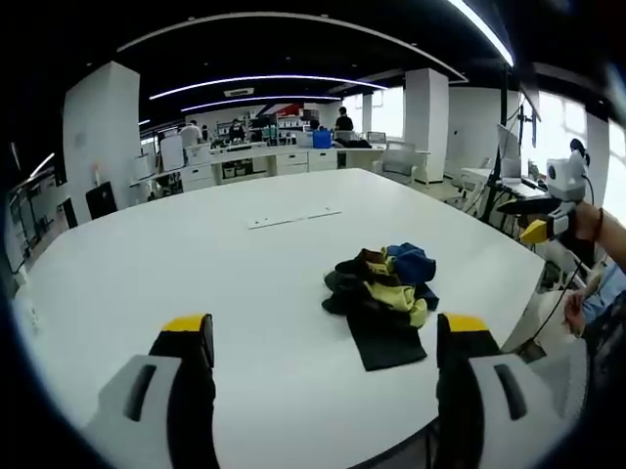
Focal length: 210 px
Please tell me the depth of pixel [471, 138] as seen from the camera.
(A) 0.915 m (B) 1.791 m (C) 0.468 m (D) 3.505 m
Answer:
D
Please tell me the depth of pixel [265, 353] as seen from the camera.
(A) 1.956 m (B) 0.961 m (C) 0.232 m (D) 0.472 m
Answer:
C
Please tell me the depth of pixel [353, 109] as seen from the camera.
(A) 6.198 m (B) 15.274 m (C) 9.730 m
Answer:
A
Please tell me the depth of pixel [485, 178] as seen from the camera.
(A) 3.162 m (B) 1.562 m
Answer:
B
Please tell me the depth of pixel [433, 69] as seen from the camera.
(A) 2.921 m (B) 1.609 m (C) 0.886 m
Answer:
A
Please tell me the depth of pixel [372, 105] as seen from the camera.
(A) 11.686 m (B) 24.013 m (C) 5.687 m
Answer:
C
